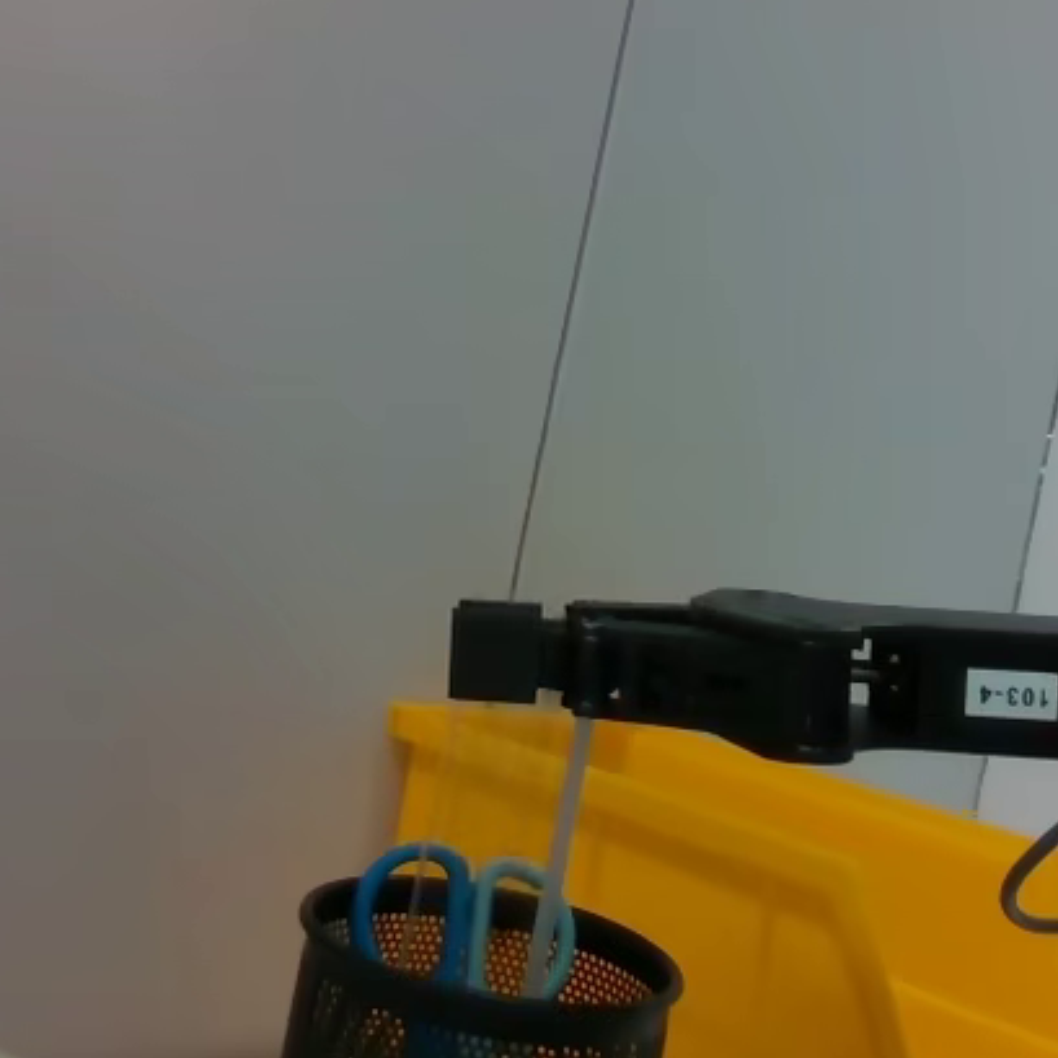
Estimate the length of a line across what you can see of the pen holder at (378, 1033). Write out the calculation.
Real span ≈ 7.7 cm
Edges: (296, 990), (679, 990)
Span in the image = 679 - 296 = 383 px
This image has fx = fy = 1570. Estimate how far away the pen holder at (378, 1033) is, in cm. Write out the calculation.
Distance = focal length * real span / span in the image = 1570 * 7.7 / 383 = 31.6 cm
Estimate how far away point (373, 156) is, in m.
0.499
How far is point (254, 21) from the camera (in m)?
0.460
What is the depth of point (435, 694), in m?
0.551
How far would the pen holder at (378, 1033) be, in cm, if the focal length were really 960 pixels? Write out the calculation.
Distance = focal length * real span / span in the image = 960 * 7.7 / 383 = 19.3 cm
